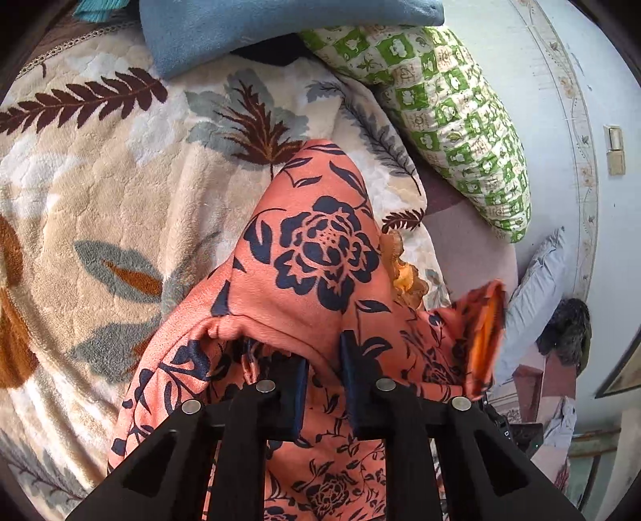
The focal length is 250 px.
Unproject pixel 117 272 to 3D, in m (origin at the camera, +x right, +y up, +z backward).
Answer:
(-0.135, 0.001, -0.126)

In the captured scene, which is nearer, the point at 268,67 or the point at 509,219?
the point at 268,67

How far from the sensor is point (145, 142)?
0.139 metres

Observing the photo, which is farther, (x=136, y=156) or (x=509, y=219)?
(x=509, y=219)

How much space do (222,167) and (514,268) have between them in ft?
2.566

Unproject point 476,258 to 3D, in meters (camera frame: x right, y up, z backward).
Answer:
(0.395, 0.040, -0.557)

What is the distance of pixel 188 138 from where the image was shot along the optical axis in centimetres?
16.4

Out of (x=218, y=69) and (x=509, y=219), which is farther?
(x=509, y=219)

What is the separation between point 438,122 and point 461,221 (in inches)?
10.60

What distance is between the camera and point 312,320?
0.334 ft

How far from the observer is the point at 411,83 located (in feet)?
0.834

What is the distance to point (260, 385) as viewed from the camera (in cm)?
7.5

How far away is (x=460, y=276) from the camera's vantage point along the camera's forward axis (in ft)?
1.993

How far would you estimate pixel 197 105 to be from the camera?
169mm

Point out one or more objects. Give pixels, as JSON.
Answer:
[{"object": "leaf-patterned blanket", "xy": [100, 192]}]

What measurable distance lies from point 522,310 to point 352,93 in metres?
0.776

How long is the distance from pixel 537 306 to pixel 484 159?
589 millimetres

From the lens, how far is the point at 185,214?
0.513 feet
